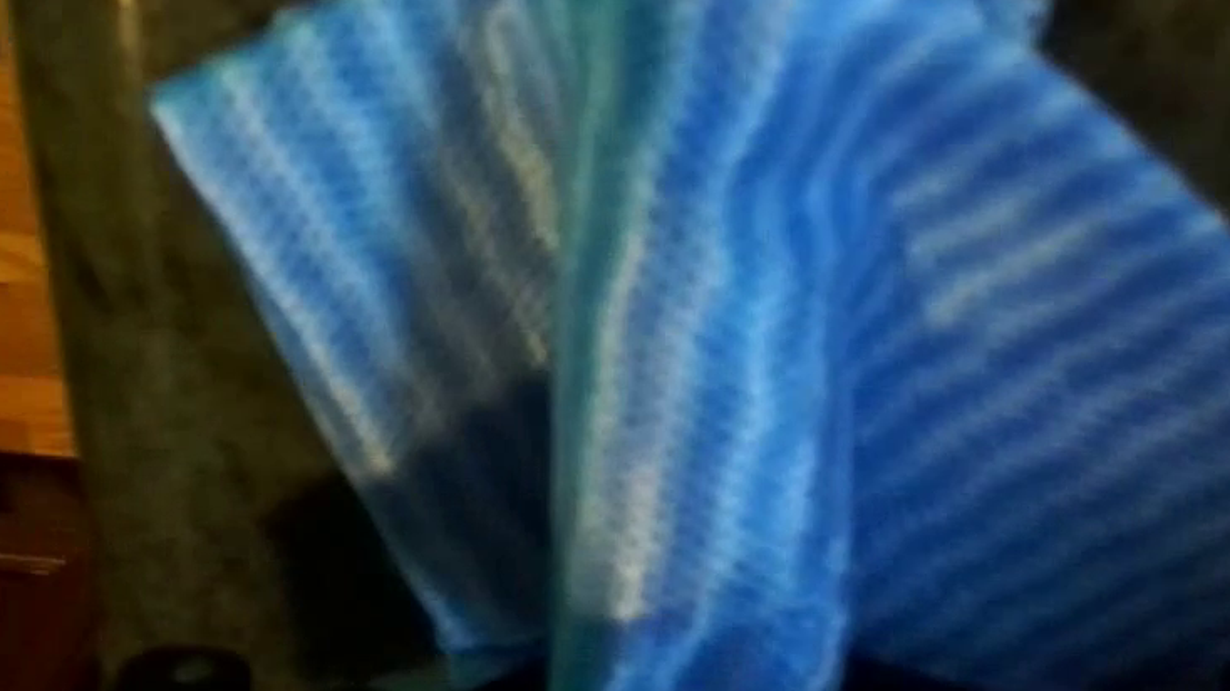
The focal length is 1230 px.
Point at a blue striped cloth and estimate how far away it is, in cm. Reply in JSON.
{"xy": [806, 369], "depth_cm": 10.7}
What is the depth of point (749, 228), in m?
0.103
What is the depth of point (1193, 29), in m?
0.107
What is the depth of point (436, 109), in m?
0.113
